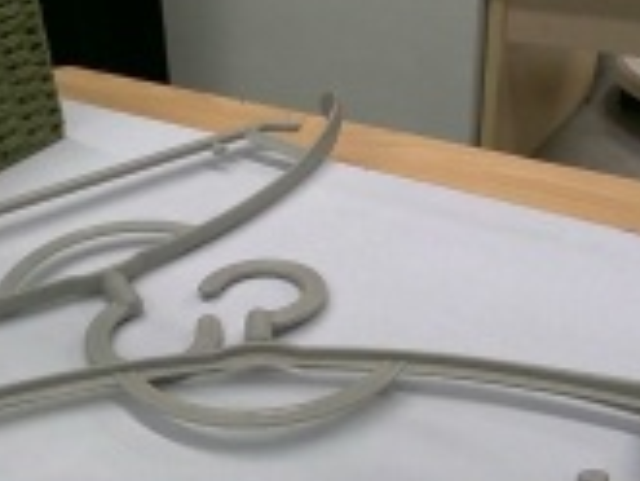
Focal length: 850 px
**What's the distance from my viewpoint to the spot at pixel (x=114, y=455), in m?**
0.324m

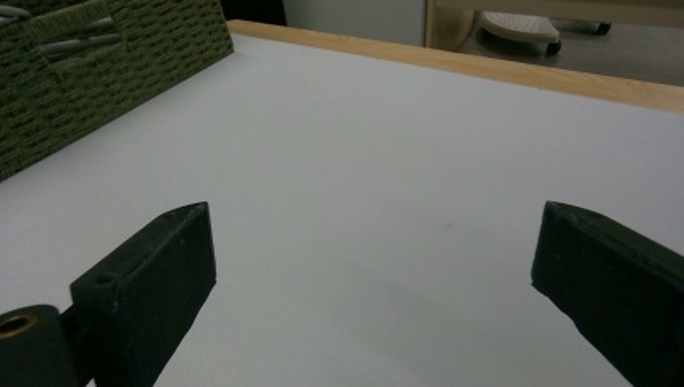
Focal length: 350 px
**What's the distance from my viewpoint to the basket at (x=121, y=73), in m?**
0.413m

